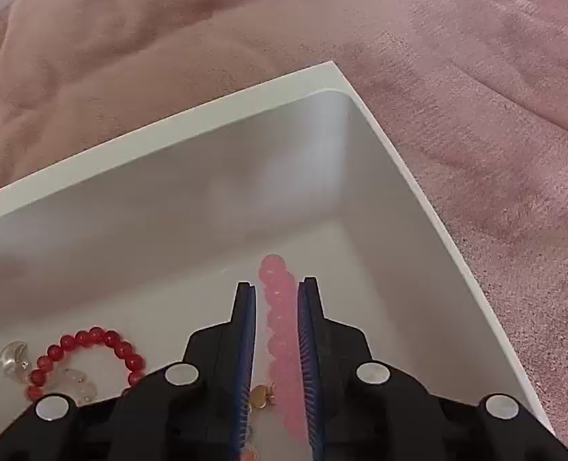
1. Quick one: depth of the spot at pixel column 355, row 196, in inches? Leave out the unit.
7.5
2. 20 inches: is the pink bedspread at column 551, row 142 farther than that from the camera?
no
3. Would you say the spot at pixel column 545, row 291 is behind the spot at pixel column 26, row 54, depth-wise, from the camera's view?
no
